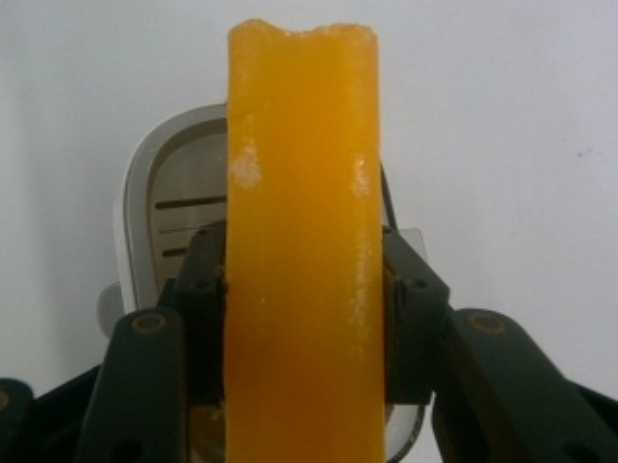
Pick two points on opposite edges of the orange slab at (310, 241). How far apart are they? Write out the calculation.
Actual size ≈ 3.0 cm
Edges: (226, 241), (381, 241)
Size in pixels = 381 - 226 = 155 px
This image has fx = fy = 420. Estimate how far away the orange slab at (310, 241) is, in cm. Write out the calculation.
Distance = focal length * actual size / size in pixels = 420 * 3.0 / 155 = 8.1 cm
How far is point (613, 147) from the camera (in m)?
0.194
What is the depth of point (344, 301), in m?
0.079
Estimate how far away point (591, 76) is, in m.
0.197
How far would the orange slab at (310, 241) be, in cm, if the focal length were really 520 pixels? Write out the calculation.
Distance = focal length * actual size / size in pixels = 520 * 3.0 / 155 = 10.1 cm
